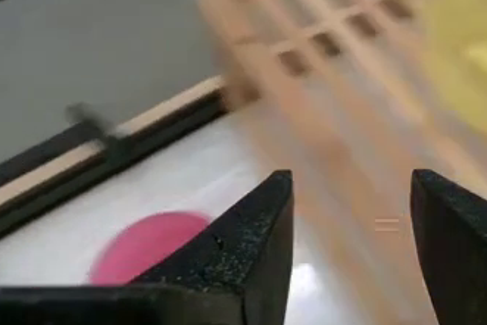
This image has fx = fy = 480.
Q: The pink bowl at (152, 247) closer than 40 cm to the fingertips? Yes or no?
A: yes
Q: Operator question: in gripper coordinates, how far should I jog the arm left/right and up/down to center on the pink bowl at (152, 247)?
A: left: 13.3 cm and down: 17.3 cm
